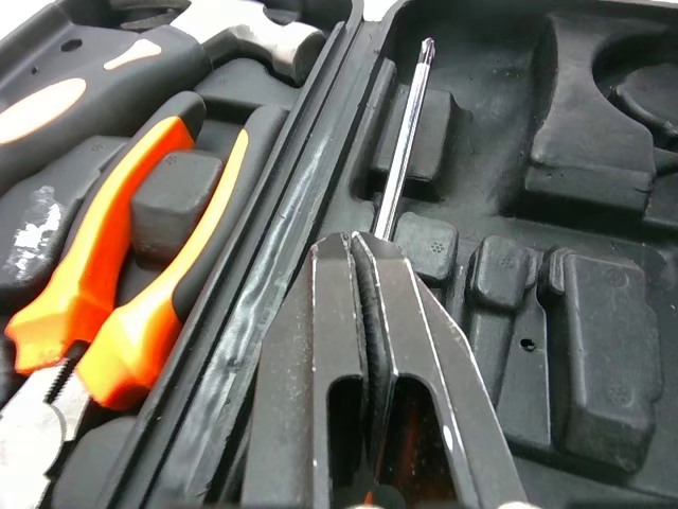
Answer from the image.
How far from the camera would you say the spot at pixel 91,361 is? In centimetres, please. The depth is 9.6 cm.
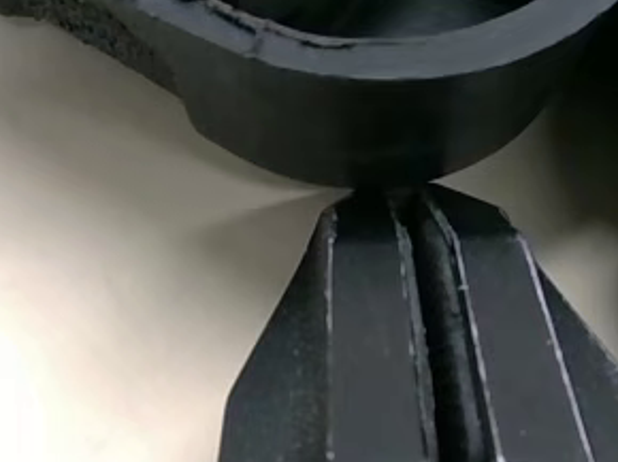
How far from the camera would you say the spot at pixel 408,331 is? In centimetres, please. The depth is 6.6 cm.
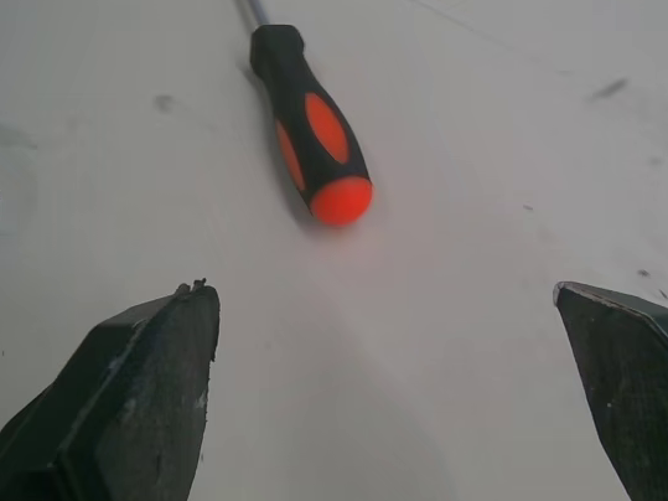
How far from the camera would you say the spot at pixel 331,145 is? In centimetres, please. The depth is 17.3 cm.
